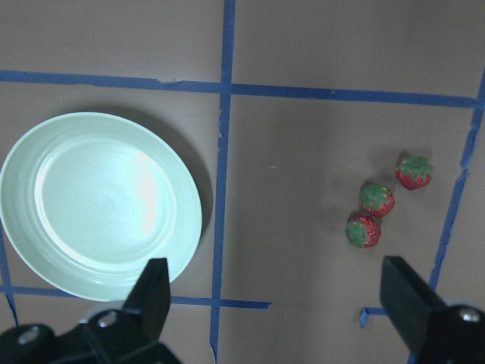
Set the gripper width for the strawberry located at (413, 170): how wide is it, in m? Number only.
0.03
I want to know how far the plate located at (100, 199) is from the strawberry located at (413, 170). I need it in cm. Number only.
30
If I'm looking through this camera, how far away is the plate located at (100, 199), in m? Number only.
0.36
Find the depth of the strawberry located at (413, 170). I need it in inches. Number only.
13
